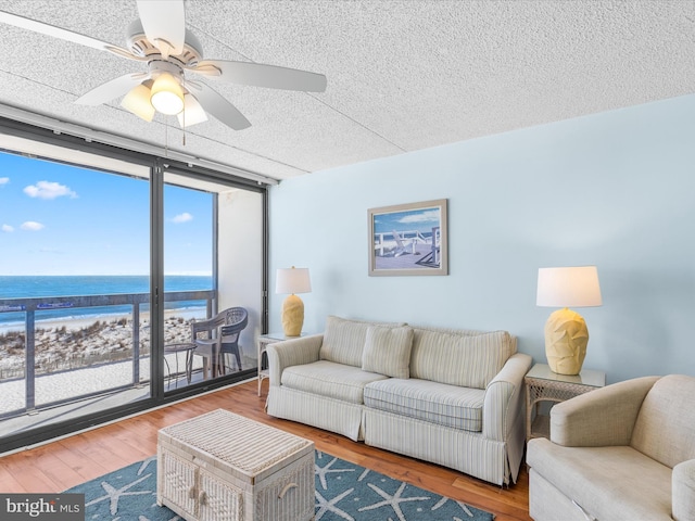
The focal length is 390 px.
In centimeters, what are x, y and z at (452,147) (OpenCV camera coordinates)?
(92, -100, 341)

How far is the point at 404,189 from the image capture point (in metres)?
3.68

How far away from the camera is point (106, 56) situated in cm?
200

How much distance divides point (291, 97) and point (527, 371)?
2.42 metres

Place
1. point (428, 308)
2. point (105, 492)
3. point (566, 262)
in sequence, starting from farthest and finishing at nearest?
point (428, 308)
point (566, 262)
point (105, 492)

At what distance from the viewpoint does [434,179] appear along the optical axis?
3.50 metres

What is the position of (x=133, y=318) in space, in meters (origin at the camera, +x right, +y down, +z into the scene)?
(-1.94, 0.53, 3.50)

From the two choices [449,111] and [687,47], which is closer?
[687,47]

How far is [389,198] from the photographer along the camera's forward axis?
3.78 metres

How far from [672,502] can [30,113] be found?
408 centimetres

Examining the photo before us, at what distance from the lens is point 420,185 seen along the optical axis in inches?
141

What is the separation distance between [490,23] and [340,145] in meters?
1.85

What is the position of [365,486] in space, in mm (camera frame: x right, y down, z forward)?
(107, 1357, 2320)

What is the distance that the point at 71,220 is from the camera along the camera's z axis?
313cm

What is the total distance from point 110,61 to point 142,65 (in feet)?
0.51

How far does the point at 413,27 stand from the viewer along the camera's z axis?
1.76 metres

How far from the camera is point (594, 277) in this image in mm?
2408

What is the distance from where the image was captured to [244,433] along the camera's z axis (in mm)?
2113

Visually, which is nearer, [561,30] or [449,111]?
[561,30]

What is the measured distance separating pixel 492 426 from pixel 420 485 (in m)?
0.57

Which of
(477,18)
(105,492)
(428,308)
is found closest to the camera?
(477,18)

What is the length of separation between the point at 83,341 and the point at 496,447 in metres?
3.24

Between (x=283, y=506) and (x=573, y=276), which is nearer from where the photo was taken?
(x=283, y=506)
